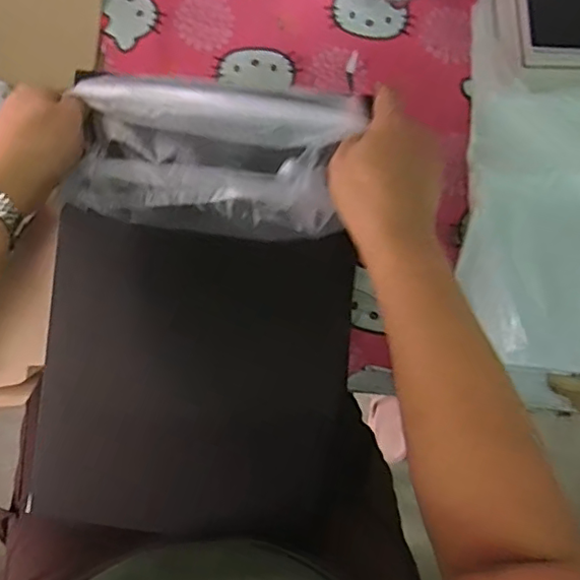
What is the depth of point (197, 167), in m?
0.405
